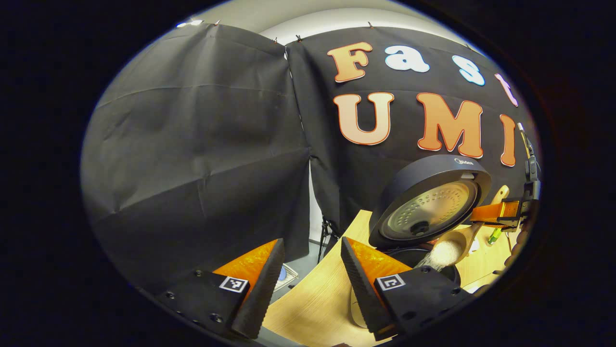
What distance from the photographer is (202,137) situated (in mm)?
424

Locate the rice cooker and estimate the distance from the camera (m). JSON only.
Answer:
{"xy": [420, 253], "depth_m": 0.235}

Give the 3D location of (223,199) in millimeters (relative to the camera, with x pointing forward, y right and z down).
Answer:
(502, -318, 103)

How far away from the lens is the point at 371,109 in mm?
659

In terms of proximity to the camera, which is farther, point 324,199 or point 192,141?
point 324,199

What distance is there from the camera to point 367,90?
2.079 ft

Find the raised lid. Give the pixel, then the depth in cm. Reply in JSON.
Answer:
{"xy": [430, 199], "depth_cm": 18.3}

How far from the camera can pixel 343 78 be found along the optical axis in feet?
2.274

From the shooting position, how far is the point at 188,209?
1.244 ft

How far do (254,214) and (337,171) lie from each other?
0.587 metres

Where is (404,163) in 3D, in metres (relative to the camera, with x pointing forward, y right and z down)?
(0.628, 0.453, -0.065)

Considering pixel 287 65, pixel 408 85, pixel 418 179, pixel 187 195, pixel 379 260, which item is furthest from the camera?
pixel 287 65

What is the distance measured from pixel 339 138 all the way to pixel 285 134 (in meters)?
0.314

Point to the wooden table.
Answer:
(313,303)

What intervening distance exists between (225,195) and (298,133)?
60.1cm

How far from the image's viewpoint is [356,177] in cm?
85.4

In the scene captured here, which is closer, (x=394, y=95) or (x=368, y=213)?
(x=394, y=95)

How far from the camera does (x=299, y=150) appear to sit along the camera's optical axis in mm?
894

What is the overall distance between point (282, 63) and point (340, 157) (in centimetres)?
83.0

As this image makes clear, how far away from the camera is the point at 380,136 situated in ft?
2.206
